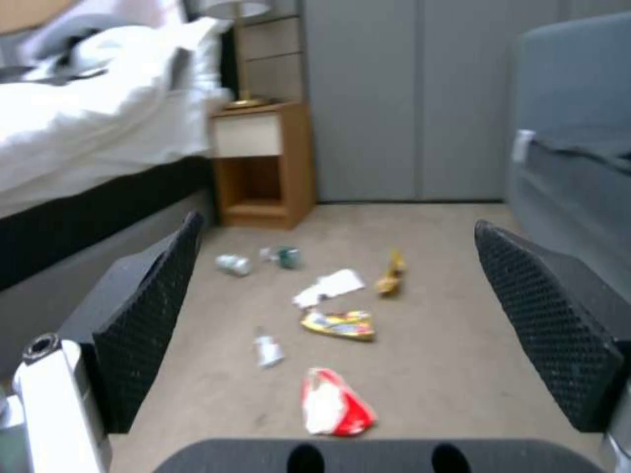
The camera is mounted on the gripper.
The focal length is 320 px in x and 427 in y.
Width-wise, the nightstand comes in at 0.48 metres.
A straight line from the small bottle located at (235,265) to the nightstand located at (270,146) would be 0.45 metres long.
